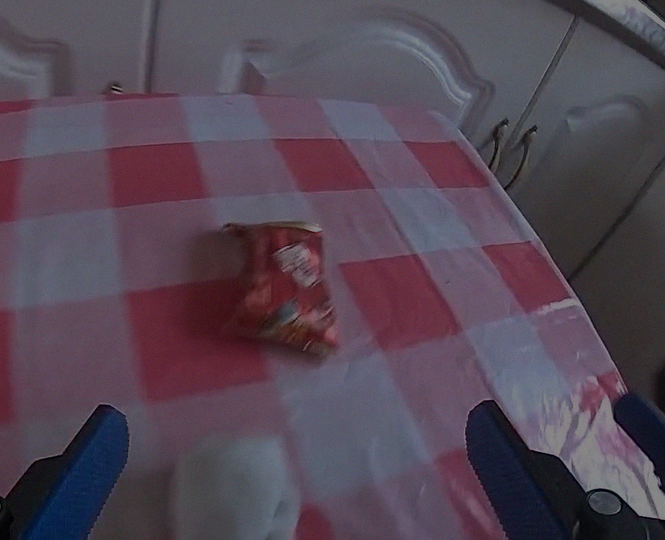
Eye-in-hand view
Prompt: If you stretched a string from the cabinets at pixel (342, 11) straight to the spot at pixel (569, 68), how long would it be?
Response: Close to 0.291 metres.

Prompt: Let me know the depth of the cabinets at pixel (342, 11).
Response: That's 0.342 metres.

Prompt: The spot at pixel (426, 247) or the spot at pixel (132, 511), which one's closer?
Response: The closer one is the spot at pixel (132, 511).

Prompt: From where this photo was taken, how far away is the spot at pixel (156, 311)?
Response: The depth is 0.200 metres.

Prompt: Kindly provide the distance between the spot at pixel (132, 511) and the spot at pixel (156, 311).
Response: I get 0.091 metres.

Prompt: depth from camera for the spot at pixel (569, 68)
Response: The spot at pixel (569, 68) sits about 0.453 metres away.

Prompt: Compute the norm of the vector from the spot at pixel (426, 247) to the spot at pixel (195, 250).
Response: My estimate is 0.140 metres.

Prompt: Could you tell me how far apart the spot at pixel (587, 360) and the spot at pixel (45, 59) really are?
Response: Around 0.447 metres.

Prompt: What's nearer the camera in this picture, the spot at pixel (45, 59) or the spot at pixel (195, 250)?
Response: The spot at pixel (195, 250) is in front.

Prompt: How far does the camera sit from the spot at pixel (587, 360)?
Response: That's 0.266 metres.

